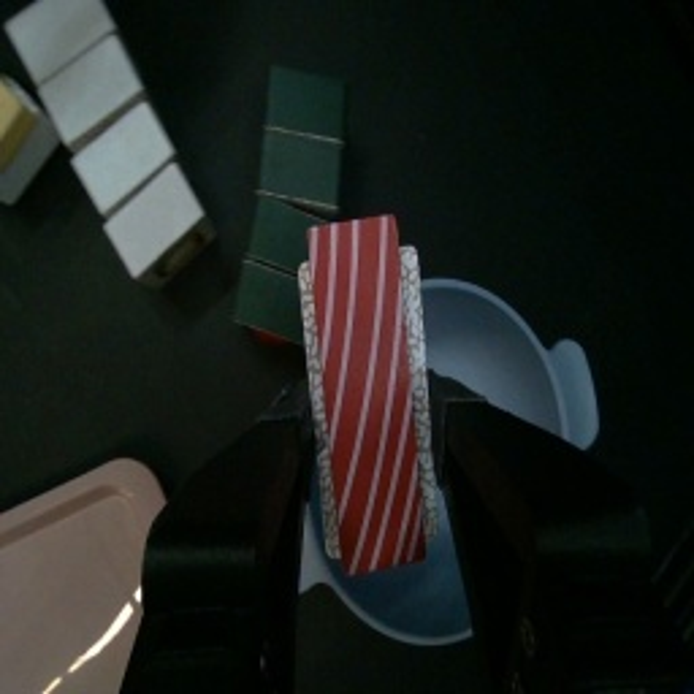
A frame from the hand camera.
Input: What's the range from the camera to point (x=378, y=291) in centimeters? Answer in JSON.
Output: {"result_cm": 11.5}
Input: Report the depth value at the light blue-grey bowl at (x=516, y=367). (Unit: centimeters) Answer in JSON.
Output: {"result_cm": 21.0}
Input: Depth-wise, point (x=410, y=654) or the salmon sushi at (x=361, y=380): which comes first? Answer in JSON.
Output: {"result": "salmon sushi at (x=361, y=380)"}
